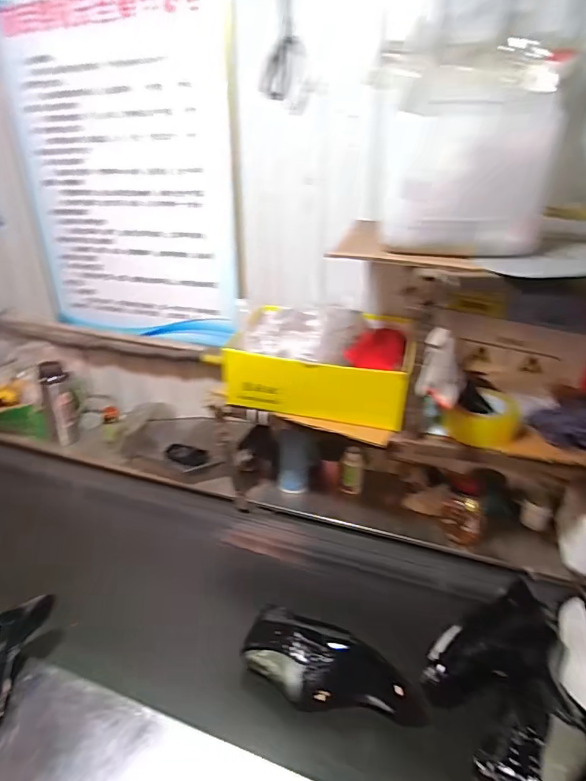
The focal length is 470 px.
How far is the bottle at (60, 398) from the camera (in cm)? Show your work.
Opposite edges: (53, 360), (67, 446)
Physical span ≈ 23.6 cm
Span in the image = √((67 − 53)² + (446 − 360)²) = 87 px
Depth = focal length × physical span / span in the image = 470 × 23.6 / 87 = 127.5 cm
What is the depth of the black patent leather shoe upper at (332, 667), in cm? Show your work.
Opposite edges: (240, 652), (424, 713)
Physical span ≈ 28.6 cm
Span in the image = √((424 − 240)² + (713 − 652)²) = 194 px
Depth = focal length × physical span / span in the image = 470 × 28.6 / 194 = 69.3 cm
